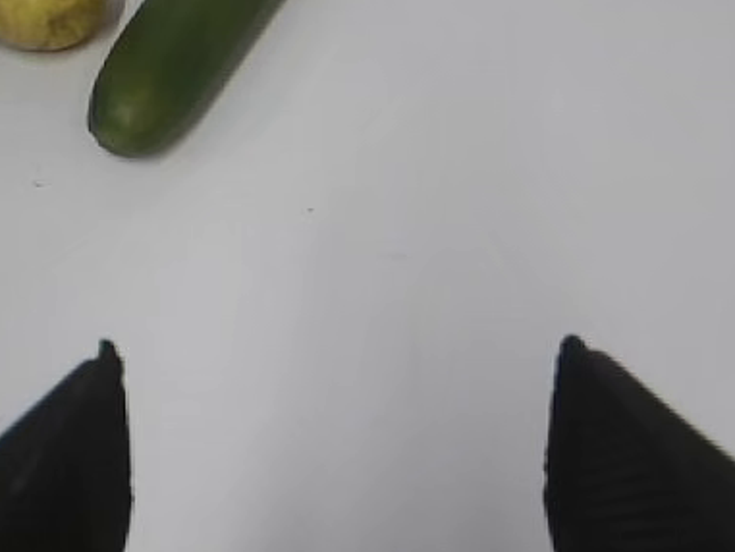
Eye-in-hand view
Prompt: What's the distance to the spot at pixel column 176, row 263 from the camera position?
Response: 385 mm

Prompt: Distance from the spot at pixel column 606, row 95 to the spot at pixel column 215, row 72?
Response: 185 mm

Prompt: Tell which is farther away: the spot at pixel column 685, row 516 or the spot at pixel column 62, row 114.
Response: The spot at pixel column 62, row 114

Prompt: How long would a straight line from the spot at pixel column 176, row 263 to the spot at pixel column 685, row 516 be?
Response: 320 mm

